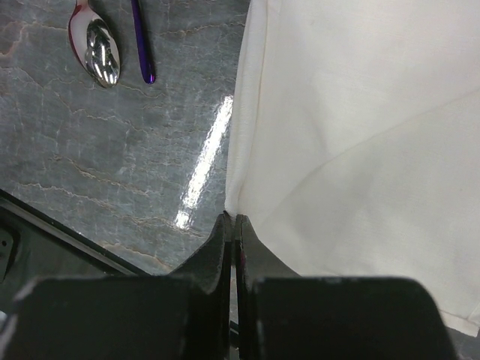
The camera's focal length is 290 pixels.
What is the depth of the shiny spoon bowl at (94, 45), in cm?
26.2
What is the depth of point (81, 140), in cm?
28.4
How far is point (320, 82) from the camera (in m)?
0.218
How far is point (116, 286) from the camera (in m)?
0.034
